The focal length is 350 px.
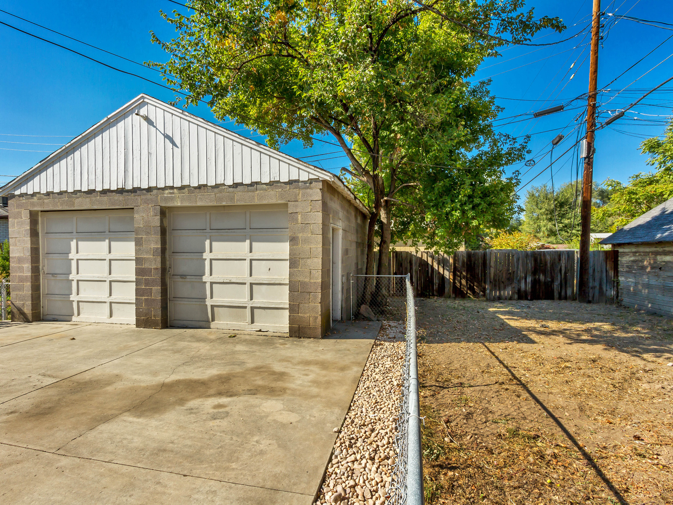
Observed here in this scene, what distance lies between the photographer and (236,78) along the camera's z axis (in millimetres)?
9839

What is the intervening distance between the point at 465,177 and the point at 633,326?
575 centimetres

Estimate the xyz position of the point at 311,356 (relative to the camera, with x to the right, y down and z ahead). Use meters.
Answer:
(-0.42, 1.70, 5.64)

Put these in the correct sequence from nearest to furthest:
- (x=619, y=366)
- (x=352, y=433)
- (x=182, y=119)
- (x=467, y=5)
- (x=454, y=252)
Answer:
(x=352, y=433) < (x=619, y=366) < (x=182, y=119) < (x=467, y=5) < (x=454, y=252)

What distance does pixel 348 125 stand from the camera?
10648 mm

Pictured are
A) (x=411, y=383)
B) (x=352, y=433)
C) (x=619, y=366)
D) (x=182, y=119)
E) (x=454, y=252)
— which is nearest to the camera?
(x=411, y=383)

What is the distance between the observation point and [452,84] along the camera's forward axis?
946 cm

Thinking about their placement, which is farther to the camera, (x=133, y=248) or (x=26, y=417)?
(x=133, y=248)

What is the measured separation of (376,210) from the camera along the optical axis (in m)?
11.6

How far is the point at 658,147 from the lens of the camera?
61.1ft

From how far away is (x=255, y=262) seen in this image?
23.3 feet

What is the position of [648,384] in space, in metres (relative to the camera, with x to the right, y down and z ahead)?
(4.51, 1.92, 5.20)

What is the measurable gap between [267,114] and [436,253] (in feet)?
23.5

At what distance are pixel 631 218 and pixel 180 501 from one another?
2486 centimetres

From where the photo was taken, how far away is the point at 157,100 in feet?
23.2

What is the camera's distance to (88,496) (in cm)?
237

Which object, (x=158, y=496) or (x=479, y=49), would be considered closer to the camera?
(x=158, y=496)

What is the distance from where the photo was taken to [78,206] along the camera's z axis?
7591mm

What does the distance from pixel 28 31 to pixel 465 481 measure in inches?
467

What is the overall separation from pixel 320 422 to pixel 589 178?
42.3 feet

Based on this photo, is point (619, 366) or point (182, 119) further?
point (182, 119)

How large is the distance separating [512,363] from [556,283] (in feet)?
29.8

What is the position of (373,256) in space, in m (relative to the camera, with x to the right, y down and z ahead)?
(1.31, 0.15, 12.45)
